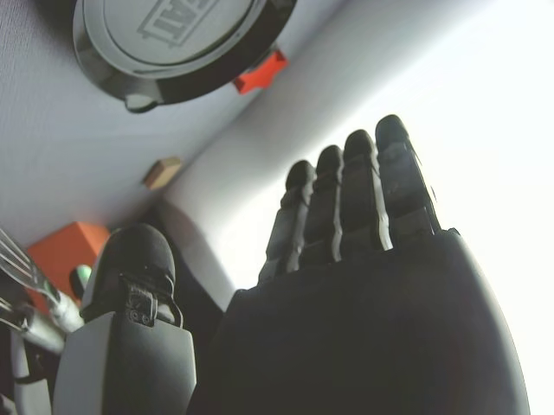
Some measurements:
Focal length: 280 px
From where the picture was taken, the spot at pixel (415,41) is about 32.2cm away.
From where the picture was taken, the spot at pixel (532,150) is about 34.9cm away.
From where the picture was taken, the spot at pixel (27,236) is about 36.9cm away.
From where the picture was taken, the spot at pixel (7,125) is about 19.2cm away.
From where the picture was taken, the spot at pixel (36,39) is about 15.3cm away.
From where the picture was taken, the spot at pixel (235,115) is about 41.5cm away.
